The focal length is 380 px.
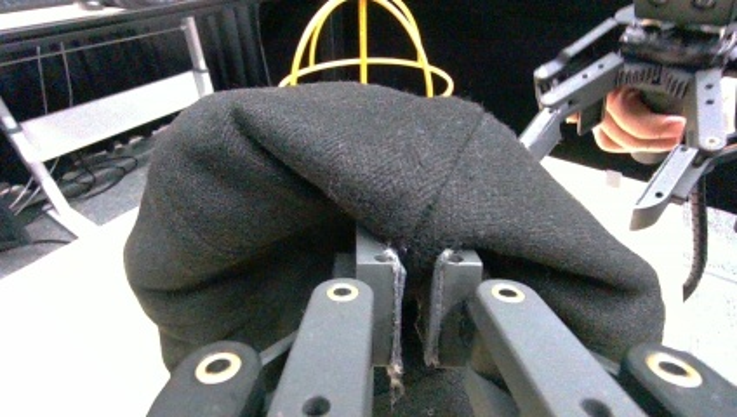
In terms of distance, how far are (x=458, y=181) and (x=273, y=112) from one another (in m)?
0.044

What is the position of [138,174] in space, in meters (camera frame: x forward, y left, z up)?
(1.801, 1.107, 0.165)

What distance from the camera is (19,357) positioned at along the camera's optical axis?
328 millimetres

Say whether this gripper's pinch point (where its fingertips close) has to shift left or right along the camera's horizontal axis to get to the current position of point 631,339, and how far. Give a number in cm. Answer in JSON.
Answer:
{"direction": "right", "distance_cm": 4.8}

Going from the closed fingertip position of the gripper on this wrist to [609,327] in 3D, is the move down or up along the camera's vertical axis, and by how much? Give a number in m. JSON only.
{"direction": "down", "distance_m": 0.019}

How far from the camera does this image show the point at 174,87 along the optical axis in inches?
68.69

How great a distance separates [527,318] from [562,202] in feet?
0.114

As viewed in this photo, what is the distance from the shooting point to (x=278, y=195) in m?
0.088

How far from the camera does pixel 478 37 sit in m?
1.378

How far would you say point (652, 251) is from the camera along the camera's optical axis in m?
0.436

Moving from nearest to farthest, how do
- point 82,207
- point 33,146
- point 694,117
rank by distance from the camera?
point 694,117
point 33,146
point 82,207

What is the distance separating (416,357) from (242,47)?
2.626m

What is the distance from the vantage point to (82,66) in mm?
1650

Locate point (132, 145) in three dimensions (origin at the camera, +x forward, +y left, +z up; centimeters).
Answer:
(201.2, 126.6, 34.3)

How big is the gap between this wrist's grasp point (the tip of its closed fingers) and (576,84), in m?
0.181

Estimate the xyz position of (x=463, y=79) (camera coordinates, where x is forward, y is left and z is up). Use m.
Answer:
(1.513, -0.379, 0.522)

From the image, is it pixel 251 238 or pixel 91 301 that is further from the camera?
pixel 91 301

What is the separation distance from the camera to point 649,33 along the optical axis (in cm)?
21.7

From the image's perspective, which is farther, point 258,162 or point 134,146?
point 134,146

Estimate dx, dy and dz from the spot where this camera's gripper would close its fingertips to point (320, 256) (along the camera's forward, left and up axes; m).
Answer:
(0.012, 0.026, -0.008)

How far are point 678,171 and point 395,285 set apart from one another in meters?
0.178

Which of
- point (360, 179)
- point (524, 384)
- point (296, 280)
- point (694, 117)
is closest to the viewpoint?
point (524, 384)

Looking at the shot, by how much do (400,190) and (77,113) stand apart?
1.833 meters

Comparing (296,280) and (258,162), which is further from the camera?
(296,280)

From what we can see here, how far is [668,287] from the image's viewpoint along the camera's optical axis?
1.294 ft

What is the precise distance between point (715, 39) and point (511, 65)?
1.302m

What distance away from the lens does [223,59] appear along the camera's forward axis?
89.71 inches
